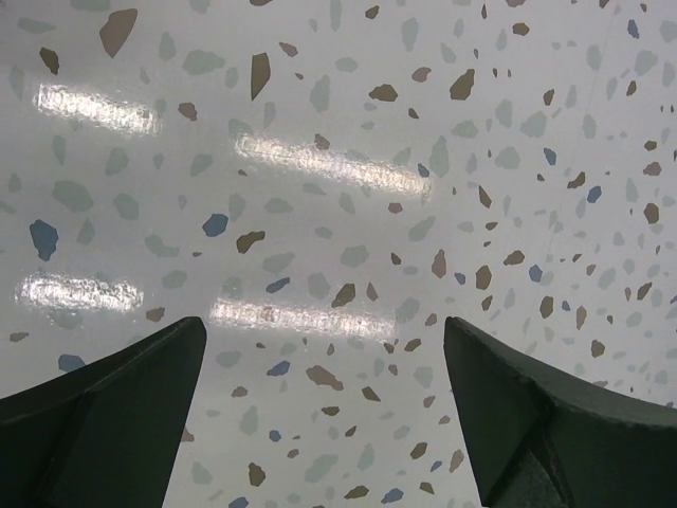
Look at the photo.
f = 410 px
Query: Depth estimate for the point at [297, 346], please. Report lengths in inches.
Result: 10.8 inches
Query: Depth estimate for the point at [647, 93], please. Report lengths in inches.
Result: 13.0 inches
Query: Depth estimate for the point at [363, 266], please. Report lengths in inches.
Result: 11.0 inches
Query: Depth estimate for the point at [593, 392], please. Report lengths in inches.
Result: 3.2 inches
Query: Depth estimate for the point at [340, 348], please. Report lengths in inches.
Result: 11.2 inches
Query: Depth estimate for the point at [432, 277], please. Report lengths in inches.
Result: 11.7 inches
